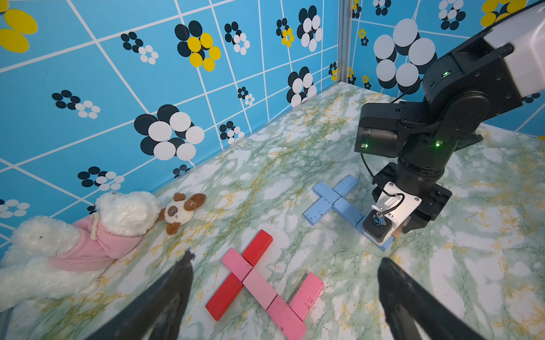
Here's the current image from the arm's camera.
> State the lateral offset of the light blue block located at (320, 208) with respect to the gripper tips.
Right 87 mm.
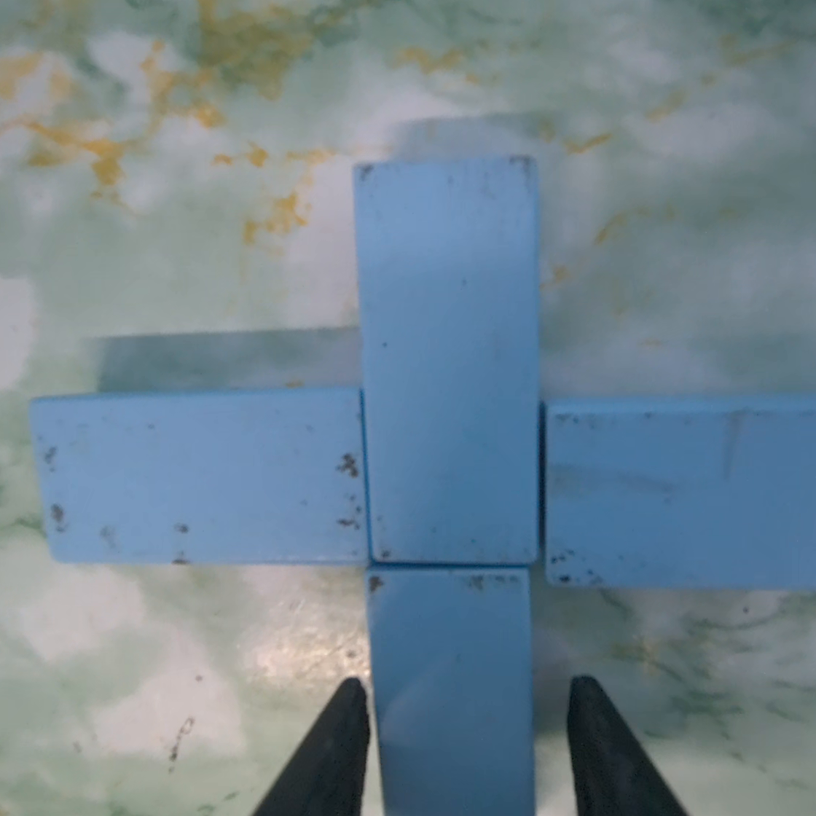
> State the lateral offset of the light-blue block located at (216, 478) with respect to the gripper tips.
Left 43 mm.
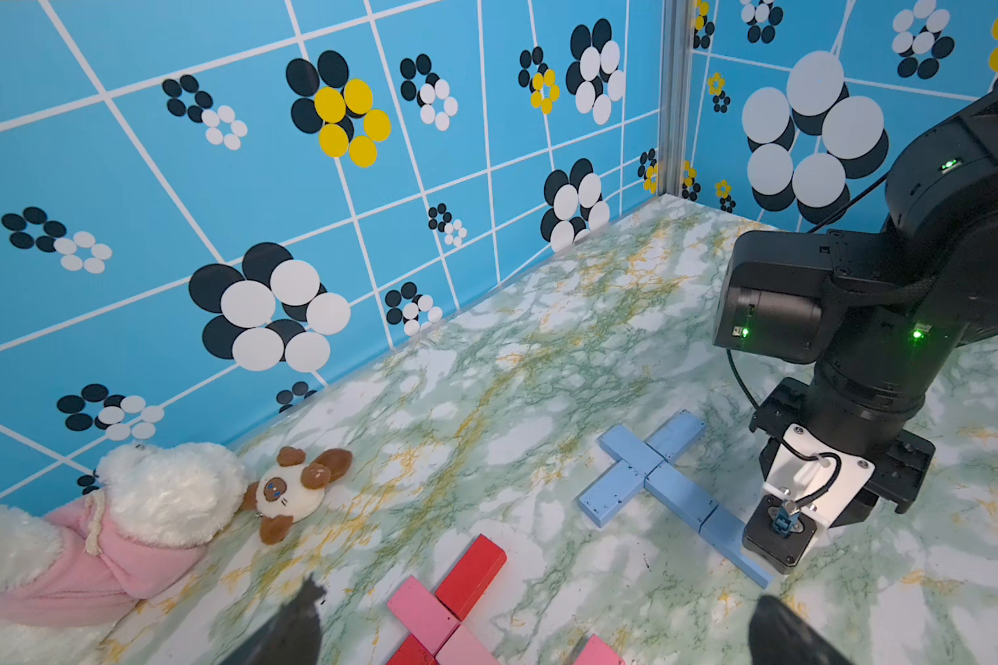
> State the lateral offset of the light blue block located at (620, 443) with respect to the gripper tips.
Right 98 mm.
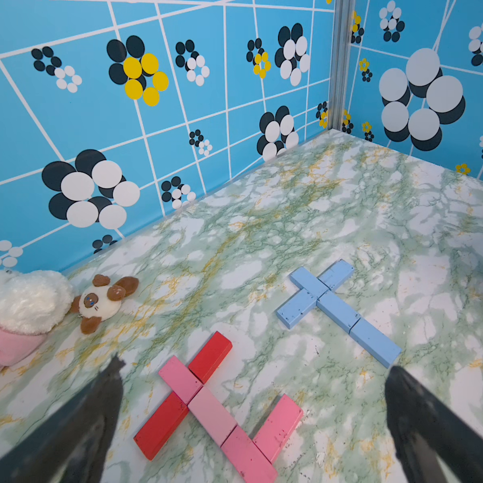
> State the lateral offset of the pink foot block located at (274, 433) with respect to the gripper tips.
Right 30 mm.
